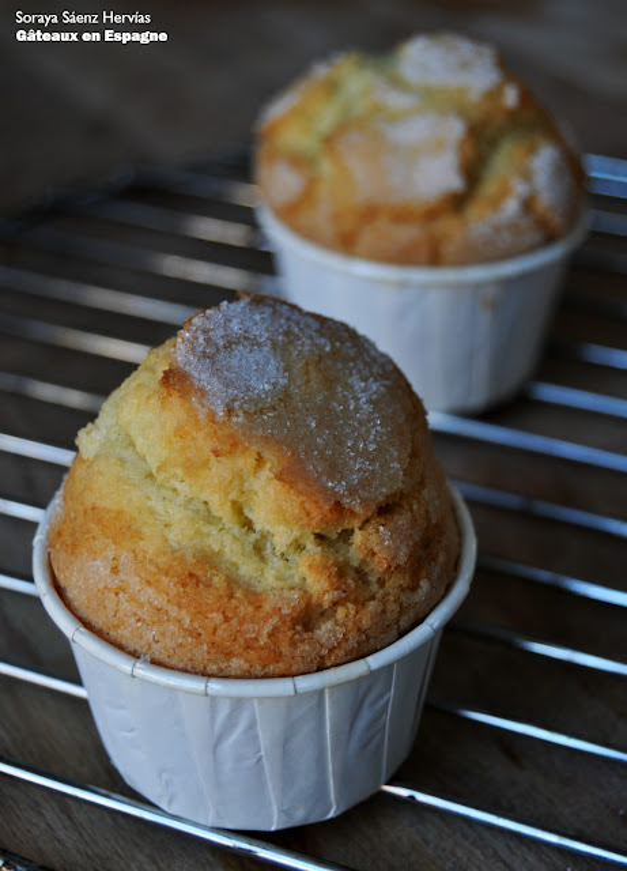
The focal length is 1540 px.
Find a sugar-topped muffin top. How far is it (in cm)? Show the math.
Position in the image: (416, 155)
Opposite edges: (259, 139), (580, 174)
Span in the image = √((580 − 259)² + (174 − 139)²) = 323 px
Actual span ≈ 7.0 cm
Distance from the camera = focal length × actual span / span in the image = 1540 × 7.0 / 323 = 33.4 cm
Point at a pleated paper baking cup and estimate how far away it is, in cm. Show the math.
Position in the image: (257, 719)
Opposite edges: (98, 723), (420, 711)
Span in the image = √((420 − 98)² + (723 − 711)²) = 322 px
Actual span ≈ 4.9 cm
Distance from the camera = focal length × actual span / span in the image = 1540 × 4.9 / 322 = 23.4 cm
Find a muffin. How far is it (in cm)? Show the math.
Position in the image: (257, 500)
Opposite edges: (53, 569), (429, 442)
Span in the image = √((429 − 53)² + (569 − 442)²) = 397 px
Actual span ≈ 5.9 cm
Distance from the camera = focal length × actual span / span in the image = 1540 × 5.9 / 397 = 22.9 cm
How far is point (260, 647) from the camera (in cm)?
22.3
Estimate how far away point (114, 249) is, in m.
0.394
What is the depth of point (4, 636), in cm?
27.7
